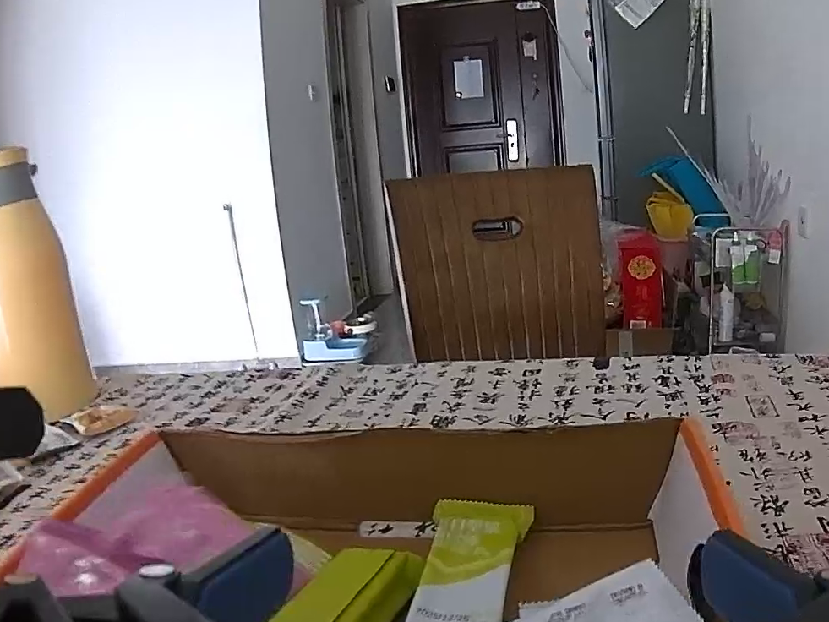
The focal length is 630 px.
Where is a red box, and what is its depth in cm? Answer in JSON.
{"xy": [640, 254], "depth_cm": 182.6}
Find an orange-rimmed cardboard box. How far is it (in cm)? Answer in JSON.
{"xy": [617, 494], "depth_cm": 34.5}
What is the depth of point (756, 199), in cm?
209.1
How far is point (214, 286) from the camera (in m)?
2.73
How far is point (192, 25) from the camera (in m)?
2.26
